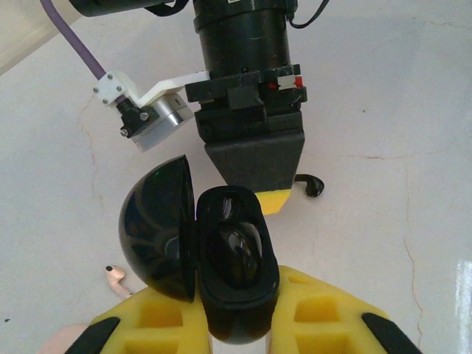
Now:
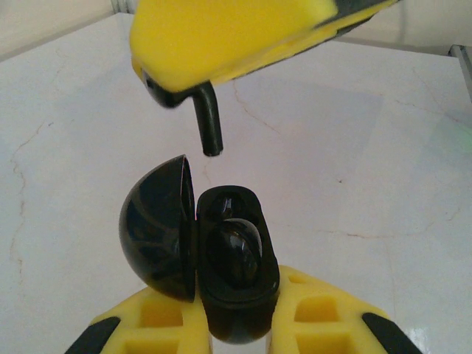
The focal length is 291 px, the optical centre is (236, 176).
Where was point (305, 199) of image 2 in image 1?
[328, 130]
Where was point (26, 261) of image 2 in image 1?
[101, 197]
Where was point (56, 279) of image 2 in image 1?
hidden
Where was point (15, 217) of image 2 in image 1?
[86, 166]
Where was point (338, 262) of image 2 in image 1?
[358, 181]
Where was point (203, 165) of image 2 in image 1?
hidden
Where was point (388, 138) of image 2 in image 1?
[417, 63]
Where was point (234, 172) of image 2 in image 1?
hidden
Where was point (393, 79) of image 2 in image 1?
out of view
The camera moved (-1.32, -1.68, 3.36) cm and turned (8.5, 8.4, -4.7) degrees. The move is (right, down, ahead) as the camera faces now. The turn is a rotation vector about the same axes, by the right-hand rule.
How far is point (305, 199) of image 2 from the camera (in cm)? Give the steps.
In image 1: (328, 130)
Lens distortion: small
With the camera's turn undone = (328, 130) rotated by (-8.5, -8.4, 4.7) degrees = (284, 180)
Parallax in x = 284 − 305 = -21 px
Pixels from centre = 284 − 236 = 48 px
Depth = (focal length × move right − pixels from centre × move ahead) ÷ parallax = (291 × (-1.32) − 48 × 3.36) ÷ (-21) = (-384.12 − 161.28) ÷ (-21) = -545.4 ÷ (-21) = 26.0 cm
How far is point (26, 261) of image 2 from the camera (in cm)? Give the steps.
In image 1: (101, 197)
Lens distortion: small
With the camera's turn undone = (101, 197) rotated by (-8.5, -8.4, 4.7) degrees = (38, 231)
Parallax in y = 231 − 261 = -30 px
Pixels from centre = 231 − 176 = 55 px
Depth = (focal length × move down − pixels from centre × move ahead) ÷ parallax = (291 × (-1.68) − 55 × 3.36) ÷ (-30) = (-488.88 − 184.8) ÷ (-30) = -673.68 ÷ (-30) = 22.5 cm
